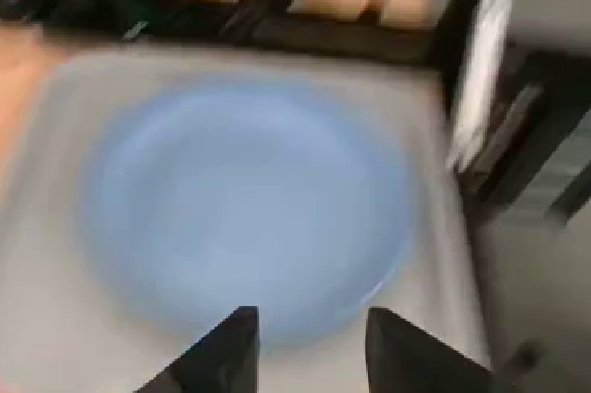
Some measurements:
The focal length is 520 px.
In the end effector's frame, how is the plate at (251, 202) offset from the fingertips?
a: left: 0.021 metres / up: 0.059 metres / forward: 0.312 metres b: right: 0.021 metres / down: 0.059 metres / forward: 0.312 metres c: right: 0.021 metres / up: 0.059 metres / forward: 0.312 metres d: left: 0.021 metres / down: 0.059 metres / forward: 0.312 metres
d: left: 0.021 metres / down: 0.059 metres / forward: 0.312 metres
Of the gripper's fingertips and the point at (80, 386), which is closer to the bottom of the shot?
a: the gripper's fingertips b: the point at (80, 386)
b: the point at (80, 386)
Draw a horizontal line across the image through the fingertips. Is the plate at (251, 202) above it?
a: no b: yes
b: yes
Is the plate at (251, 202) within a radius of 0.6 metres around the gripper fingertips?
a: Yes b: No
a: Yes
